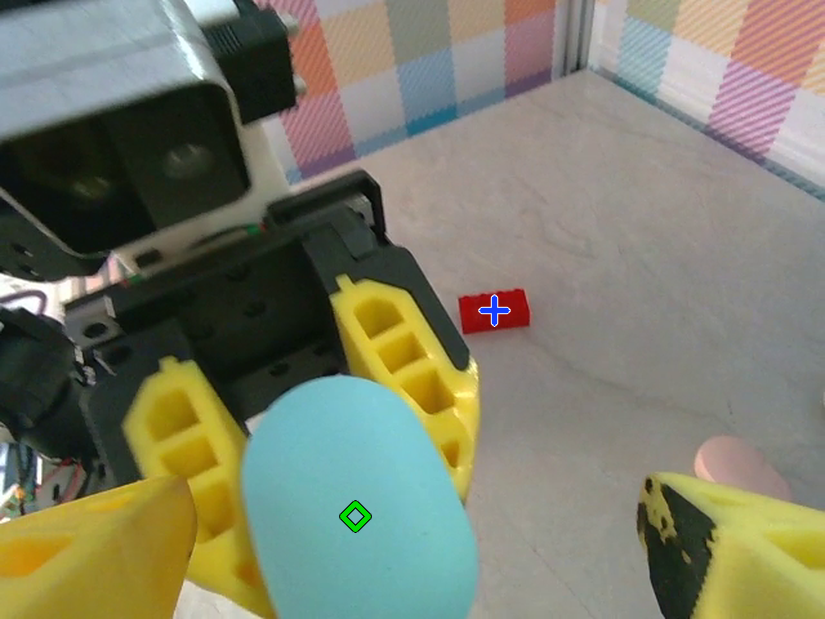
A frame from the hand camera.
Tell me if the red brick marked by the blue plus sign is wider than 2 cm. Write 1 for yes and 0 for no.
1
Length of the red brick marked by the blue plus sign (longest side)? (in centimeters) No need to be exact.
7
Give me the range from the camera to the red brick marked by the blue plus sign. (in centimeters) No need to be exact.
47
